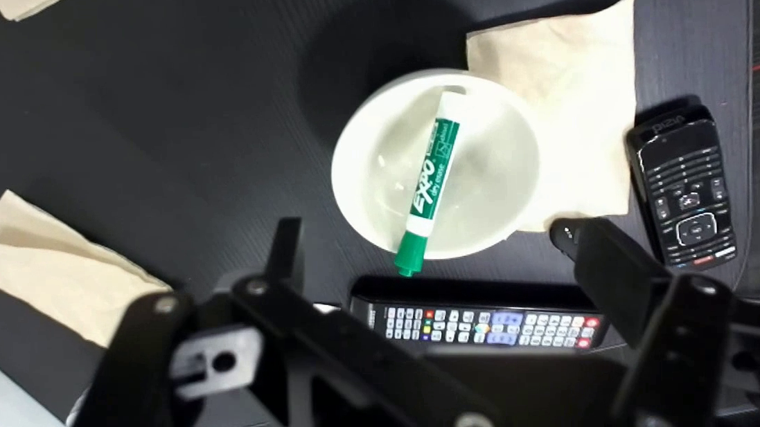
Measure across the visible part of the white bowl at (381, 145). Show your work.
True size ≈ 12.7 cm
Edge pixels: (337, 144), (537, 182)
Apparent size = √((537 - 337)² + (182 - 144)²) = 204 px
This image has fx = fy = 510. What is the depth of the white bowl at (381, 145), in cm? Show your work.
Depth = focal length · true size / apparent size = 510 · 12.7 / 204 = 31.8 cm
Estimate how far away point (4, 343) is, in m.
0.491
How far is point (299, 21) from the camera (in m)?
0.314
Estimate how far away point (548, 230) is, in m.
0.395
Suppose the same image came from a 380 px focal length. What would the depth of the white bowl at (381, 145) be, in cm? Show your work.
Depth = focal length · true size / apparent size = 380 · 12.7 / 204 = 23.7 cm
